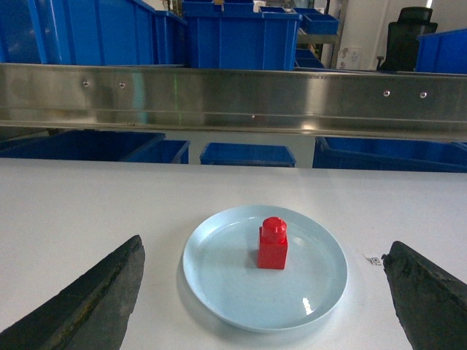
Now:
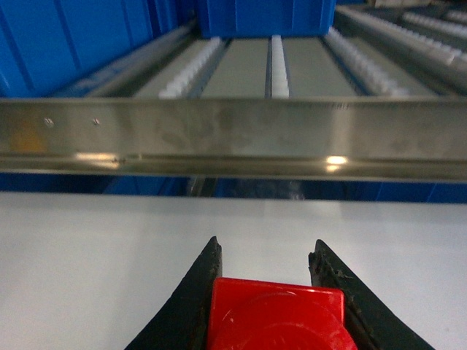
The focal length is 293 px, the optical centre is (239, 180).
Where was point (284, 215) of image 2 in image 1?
[256, 173]
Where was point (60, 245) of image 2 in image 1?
[75, 188]
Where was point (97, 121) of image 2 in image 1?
[123, 84]
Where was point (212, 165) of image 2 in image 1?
[204, 121]
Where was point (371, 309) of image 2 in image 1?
on the gripper
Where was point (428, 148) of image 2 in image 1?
[350, 108]
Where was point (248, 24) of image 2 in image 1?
[229, 62]
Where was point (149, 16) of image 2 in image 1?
[152, 50]
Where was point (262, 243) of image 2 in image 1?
[239, 187]
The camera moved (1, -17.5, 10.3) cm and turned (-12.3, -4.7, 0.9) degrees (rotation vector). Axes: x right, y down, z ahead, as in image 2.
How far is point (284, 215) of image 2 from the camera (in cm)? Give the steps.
In image 1: (256, 173)
Lens distortion: small
Without the rotation = (256, 173) rotated by (12.3, 4.7, -0.9) degrees = (281, 108)
Shift in y = 108 - 215 = -107 px
Pixels from centre = 108 - 180 = -72 px
Depth = (focal length × move down - pixels from centre × move ahead) / shift = (293 × (-17.5) - (-72) × 10.3) / (-107) = (-5127.5 - (-741.6)) / (-107) = -4385.9 / (-107) = 41.0 cm
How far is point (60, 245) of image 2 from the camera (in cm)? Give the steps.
In image 1: (75, 188)
Lens distortion: small
Without the rotation = (75, 188) rotated by (12.3, 4.7, -0.9) degrees = (103, 128)
Shift in y = 128 - 245 = -117 px
Pixels from centre = 128 - 180 = -52 px
Depth = (focal length × move down - pixels from centre × move ahead) / shift = (293 × (-17.5) - (-52) × 10.3) / (-117) = (-5127.5 - (-535.6)) / (-117) = -4591.9 / (-117) = 39.2 cm
